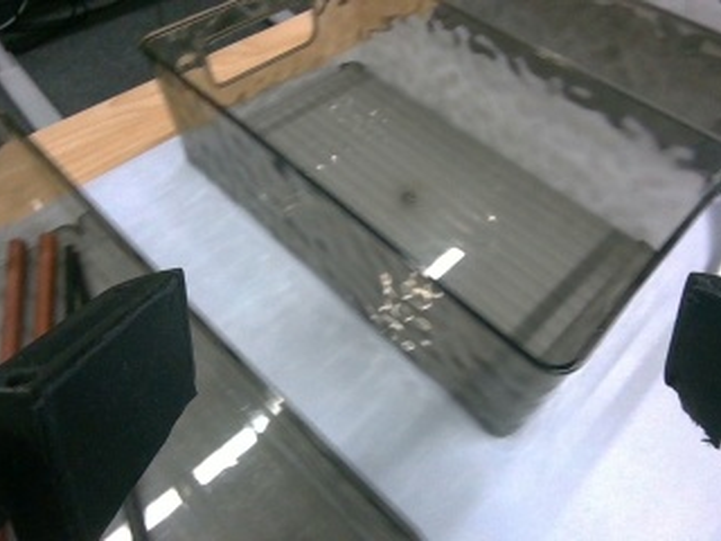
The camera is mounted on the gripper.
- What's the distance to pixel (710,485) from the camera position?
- Close to 20.2 cm.
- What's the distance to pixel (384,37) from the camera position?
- Somewhere near 33.7 cm.
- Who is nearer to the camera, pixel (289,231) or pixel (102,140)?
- Pixel (289,231) is closer to the camera.
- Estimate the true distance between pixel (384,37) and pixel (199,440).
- 27.9 cm
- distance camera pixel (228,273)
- Its depth is about 26.6 cm.
